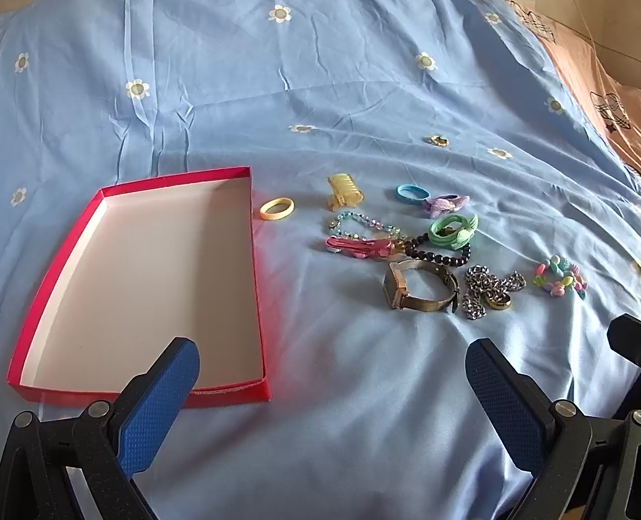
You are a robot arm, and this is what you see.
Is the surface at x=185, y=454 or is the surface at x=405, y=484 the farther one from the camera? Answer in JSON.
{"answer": "surface at x=185, y=454"}
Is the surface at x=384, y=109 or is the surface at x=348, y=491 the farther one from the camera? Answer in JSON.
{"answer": "surface at x=384, y=109"}
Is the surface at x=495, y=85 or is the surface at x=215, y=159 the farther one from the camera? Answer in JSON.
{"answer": "surface at x=495, y=85"}
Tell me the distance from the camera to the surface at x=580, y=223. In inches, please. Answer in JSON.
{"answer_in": 12}
